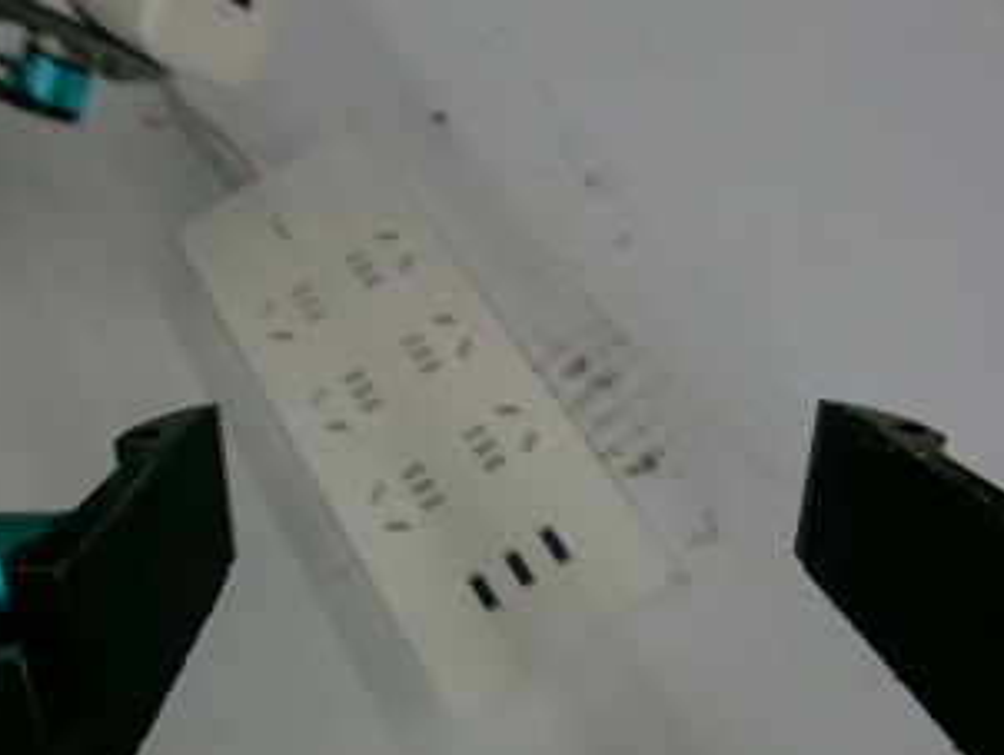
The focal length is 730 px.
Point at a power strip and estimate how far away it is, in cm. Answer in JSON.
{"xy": [510, 553], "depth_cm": 23.7}
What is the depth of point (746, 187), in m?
0.31
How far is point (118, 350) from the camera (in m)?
0.31
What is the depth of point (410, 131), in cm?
33.0
